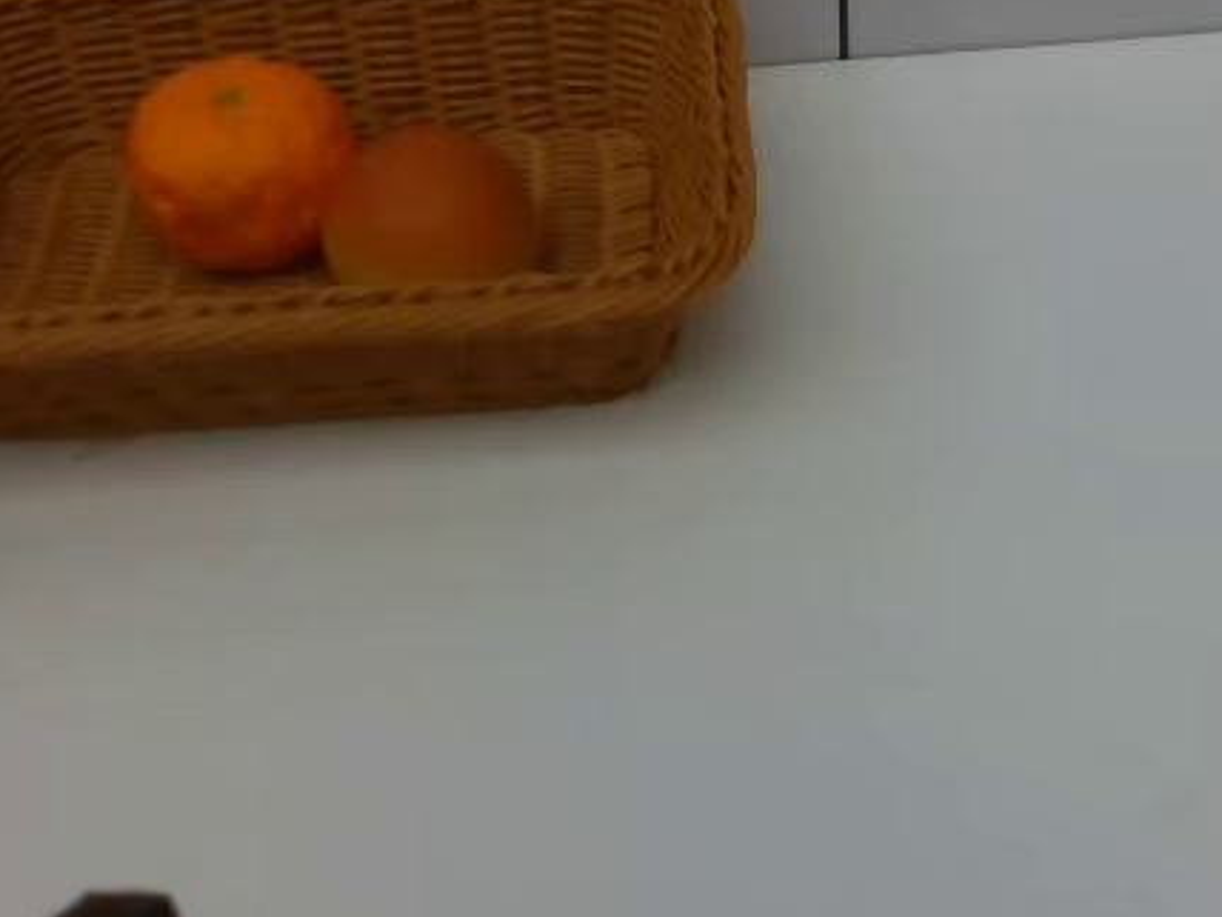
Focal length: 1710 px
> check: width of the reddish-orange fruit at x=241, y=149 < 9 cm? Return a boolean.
True
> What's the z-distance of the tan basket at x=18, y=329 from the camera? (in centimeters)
Around 49.1 cm.
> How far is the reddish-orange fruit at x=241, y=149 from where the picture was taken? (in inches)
Around 21.6 in.
